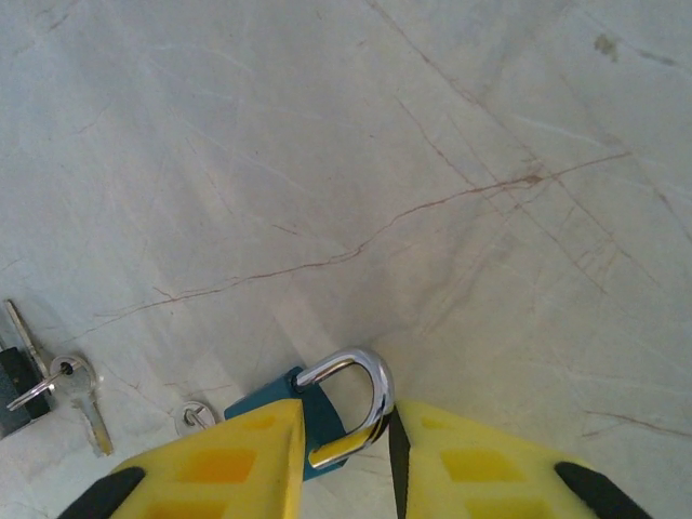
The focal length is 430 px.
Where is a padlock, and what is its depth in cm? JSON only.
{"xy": [330, 446], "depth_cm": 9.1}
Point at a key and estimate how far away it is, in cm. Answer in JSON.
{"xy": [78, 384], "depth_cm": 14.6}
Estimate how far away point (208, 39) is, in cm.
9.4
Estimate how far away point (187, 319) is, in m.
0.119
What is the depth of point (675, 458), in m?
0.074
